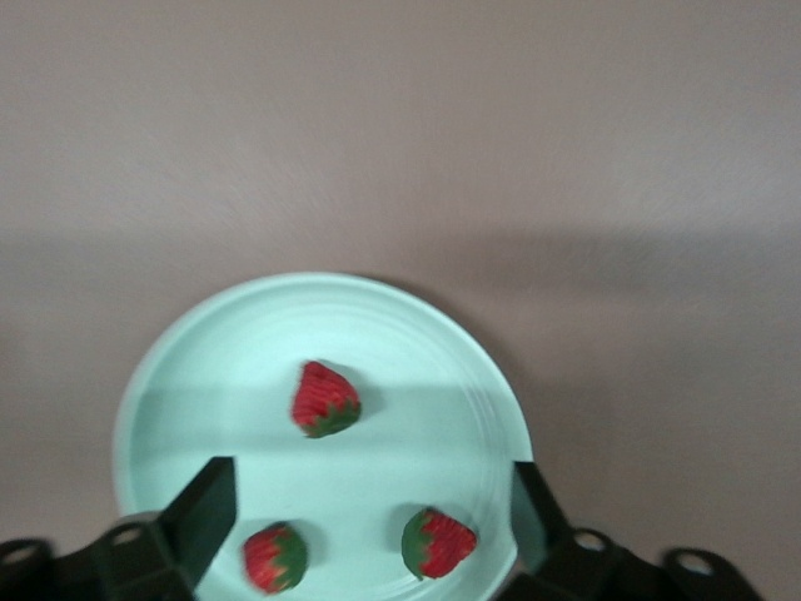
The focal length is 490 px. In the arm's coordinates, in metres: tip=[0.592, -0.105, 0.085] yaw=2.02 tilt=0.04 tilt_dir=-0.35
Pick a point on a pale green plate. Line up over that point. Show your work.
Pale green plate: pixel (413, 377)
Where the gripper would land: (389, 411)
Gap right in the picture: about 0.013 m
Gap up in the picture: about 0.017 m
Picture right, in the arm's axes = (cos(yaw), sin(yaw)) = (cos(2.02), sin(2.02)) = (-0.434, 0.901)
Picture up, in the arm's axes = (-sin(yaw), cos(yaw)) = (-0.901, -0.434)
Move = gap right * picture right + gap up * picture up = 0.013 * (-0.434, 0.901) + 0.017 * (-0.901, -0.434) = (-0.021, 0.004) m
Target = tip + move = (0.592, -0.105) + (-0.021, 0.004) = (0.571, -0.101) m
Length of the move = sqrt((-0.021)^2 + 0.004^2) = 0.021 m
Lined up already (within 0.02 m)? 0.021 >= 0.02, so no
